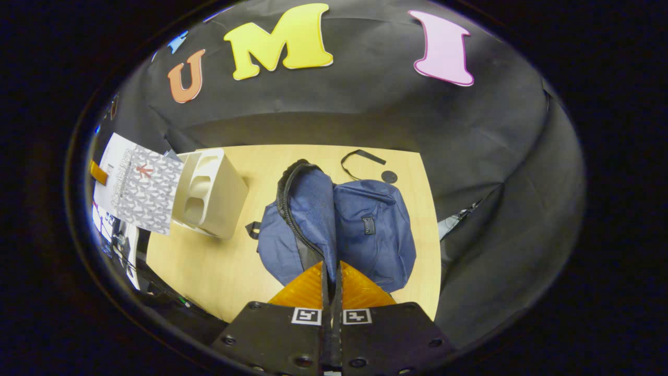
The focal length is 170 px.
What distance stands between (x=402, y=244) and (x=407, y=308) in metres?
0.337

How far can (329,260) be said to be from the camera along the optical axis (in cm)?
13.1

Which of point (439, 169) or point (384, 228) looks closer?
point (384, 228)

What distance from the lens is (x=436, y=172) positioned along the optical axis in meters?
0.598

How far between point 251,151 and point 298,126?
0.261m

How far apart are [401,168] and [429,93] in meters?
0.319

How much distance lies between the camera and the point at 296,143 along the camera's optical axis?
650mm

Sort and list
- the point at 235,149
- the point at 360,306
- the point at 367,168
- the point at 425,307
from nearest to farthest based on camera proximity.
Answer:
the point at 360,306, the point at 425,307, the point at 367,168, the point at 235,149

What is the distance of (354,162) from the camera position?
23.29 inches

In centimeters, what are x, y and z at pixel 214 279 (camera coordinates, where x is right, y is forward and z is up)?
(-37.5, 35.0, -30.7)

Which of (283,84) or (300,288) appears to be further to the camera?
(283,84)

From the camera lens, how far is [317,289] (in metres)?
0.095

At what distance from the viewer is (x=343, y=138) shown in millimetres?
595

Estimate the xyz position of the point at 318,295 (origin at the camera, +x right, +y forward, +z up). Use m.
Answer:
(-0.010, 0.087, -0.073)

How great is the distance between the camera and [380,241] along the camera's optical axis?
382mm

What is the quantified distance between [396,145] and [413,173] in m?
0.136

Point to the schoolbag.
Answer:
(334,230)

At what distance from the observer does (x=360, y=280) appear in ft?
0.352
